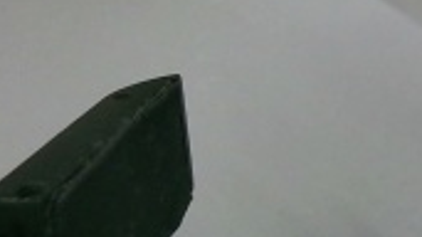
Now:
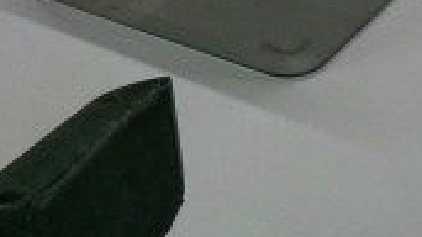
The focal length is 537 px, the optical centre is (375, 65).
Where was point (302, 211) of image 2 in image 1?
[420, 124]
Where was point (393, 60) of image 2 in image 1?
out of view
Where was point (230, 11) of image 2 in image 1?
out of view
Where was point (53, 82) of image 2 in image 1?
out of view
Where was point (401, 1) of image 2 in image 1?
out of view
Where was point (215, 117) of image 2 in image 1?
out of view
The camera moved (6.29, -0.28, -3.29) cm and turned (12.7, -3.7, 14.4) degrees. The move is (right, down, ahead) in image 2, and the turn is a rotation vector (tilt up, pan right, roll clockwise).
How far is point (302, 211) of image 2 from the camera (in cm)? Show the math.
Same point in image 1: (420, 124)
Lens distortion: small
With the camera's turn undone = (420, 124) rotated by (-12.7, 3.7, -14.4) degrees = (488, 231)
Shift in x = 488 - 302 = 186 px
Pixels from centre = 488 - 375 = 113 px
Depth = (focal length · move right - pixels from centre · move ahead) / shift = (537 · 6.29 - 113 · (-3.29)) / 186 = (3377.73 - (-371.77)) / 186 = 3749.5 / 186 = 20.2 cm
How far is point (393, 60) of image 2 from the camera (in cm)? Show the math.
Same point in image 1: out of view, so can't triangulate
Depth by eye ≈ 27.8 cm
